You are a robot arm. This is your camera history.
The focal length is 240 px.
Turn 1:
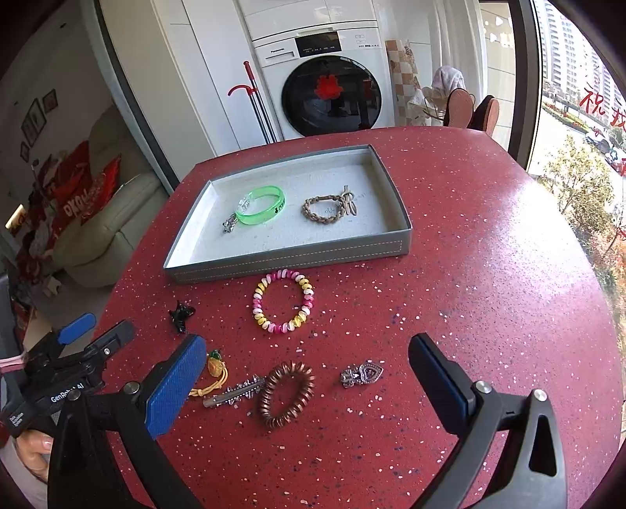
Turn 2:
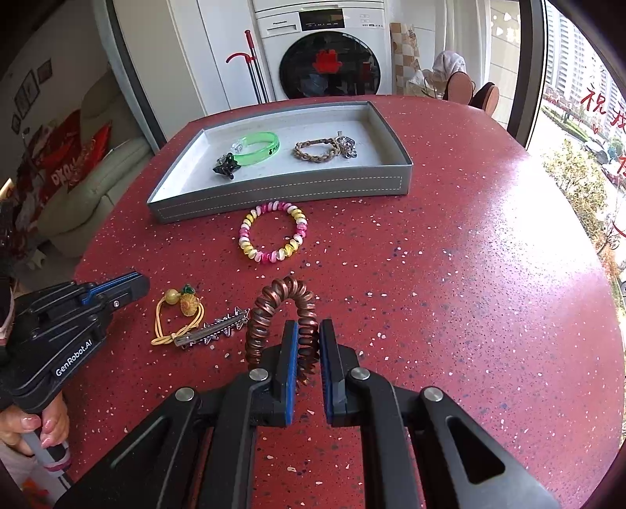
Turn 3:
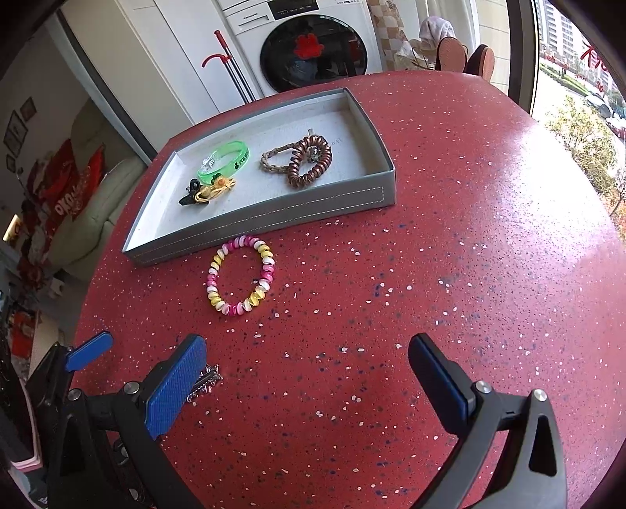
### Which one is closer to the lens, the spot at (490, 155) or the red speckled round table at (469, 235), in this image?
red speckled round table at (469, 235)

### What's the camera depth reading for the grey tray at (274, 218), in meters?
0.190

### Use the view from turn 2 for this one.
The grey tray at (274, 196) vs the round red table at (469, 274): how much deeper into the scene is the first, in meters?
0.064

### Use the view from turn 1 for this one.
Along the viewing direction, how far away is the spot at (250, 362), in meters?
0.205

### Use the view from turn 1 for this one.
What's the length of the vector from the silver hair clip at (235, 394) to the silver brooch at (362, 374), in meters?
0.108

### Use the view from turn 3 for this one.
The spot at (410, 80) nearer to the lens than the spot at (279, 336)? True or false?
False

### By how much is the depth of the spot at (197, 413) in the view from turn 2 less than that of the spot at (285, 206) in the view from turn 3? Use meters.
0.119

